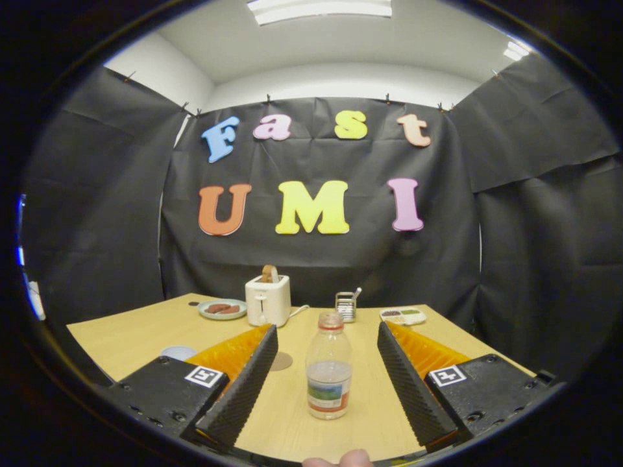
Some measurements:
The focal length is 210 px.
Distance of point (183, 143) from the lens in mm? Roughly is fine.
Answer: 1244 mm
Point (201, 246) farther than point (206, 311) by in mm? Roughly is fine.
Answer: 361 mm
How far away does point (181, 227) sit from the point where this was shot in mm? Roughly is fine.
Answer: 1109 mm
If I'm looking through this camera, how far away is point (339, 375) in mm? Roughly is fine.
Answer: 206 mm
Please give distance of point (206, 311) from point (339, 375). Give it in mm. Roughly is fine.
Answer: 688 mm
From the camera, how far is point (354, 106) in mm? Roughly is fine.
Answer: 1139 mm
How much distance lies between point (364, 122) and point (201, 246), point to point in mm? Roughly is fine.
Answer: 1250 mm
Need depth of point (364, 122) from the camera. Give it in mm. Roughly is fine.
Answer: 1094 mm
